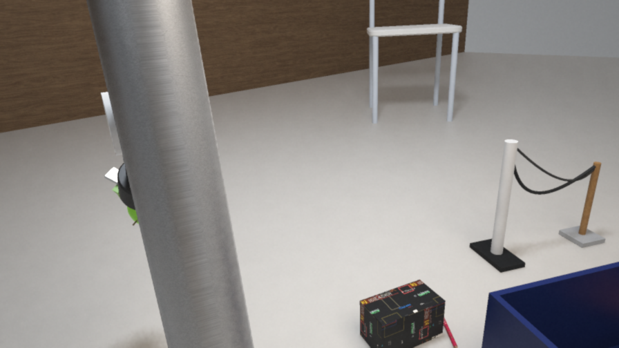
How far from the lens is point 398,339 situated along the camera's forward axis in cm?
68.7

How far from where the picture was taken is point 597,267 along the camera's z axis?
0.619 metres

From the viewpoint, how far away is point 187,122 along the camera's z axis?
9.17 inches

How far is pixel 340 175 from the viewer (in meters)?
1.483

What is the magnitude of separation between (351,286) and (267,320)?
0.199 metres

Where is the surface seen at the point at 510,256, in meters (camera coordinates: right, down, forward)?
(0.455, 0.187, 0.926)

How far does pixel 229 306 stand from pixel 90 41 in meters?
2.775

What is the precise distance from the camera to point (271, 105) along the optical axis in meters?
2.682

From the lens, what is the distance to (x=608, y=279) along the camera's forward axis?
0.623m

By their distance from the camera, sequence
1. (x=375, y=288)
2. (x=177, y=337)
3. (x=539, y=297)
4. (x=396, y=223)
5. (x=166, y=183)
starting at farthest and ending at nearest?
(x=396, y=223) → (x=375, y=288) → (x=539, y=297) → (x=177, y=337) → (x=166, y=183)

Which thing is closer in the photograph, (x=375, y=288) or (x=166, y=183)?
(x=166, y=183)

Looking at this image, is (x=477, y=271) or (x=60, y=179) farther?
(x=60, y=179)

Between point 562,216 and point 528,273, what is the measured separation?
0.325 metres

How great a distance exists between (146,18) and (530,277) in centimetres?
91.8

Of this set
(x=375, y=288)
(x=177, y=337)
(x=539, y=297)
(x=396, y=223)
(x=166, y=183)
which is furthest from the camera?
(x=396, y=223)

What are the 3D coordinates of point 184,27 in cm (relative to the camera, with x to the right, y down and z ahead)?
(-7.0, -8.2, 22.9)

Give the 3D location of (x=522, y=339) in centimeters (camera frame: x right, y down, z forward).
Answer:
(27.3, 21.2, 52.3)

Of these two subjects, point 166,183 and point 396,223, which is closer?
point 166,183

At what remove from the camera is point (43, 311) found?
2.797 ft

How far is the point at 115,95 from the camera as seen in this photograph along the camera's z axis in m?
0.227

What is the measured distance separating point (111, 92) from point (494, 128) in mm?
1986

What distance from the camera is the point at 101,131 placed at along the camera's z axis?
7.454 ft

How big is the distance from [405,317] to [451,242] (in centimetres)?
40.2
